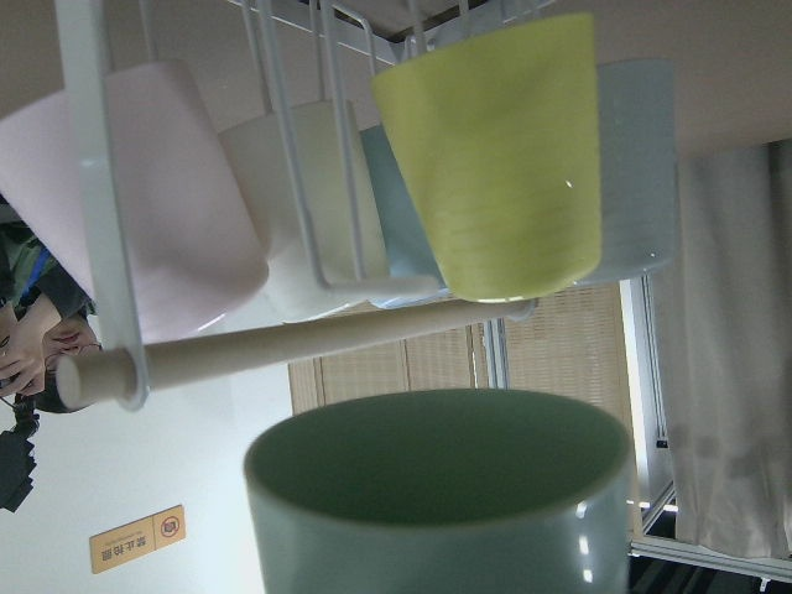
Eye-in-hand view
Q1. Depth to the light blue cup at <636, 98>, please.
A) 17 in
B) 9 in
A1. B) 9 in

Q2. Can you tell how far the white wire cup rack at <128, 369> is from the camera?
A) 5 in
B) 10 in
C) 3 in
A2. A) 5 in

